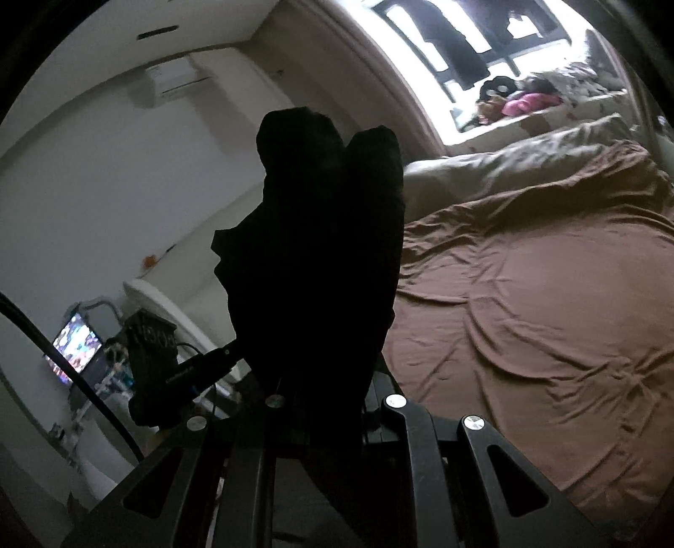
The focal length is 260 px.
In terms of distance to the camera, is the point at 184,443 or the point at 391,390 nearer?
the point at 184,443

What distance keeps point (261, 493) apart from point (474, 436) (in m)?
0.060

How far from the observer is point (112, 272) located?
826 mm

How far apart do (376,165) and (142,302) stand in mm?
1055

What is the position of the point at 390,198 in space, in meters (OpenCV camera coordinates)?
(0.017, -0.028, 0.079)

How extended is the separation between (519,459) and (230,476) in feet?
0.254

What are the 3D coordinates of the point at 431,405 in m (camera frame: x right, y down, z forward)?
(0.160, 0.192, 0.386)

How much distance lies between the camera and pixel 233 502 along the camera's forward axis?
4.3 cm

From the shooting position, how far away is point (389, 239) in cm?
8.1

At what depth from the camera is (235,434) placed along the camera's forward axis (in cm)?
6.7

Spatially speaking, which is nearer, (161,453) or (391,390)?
(161,453)

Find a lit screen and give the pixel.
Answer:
(75, 350)

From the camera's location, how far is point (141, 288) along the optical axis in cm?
80.4

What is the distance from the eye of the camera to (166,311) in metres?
0.862

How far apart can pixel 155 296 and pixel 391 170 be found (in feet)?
3.390

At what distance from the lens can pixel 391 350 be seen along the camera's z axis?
559mm

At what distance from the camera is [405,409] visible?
77 millimetres

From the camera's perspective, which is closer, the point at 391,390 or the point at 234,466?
the point at 234,466
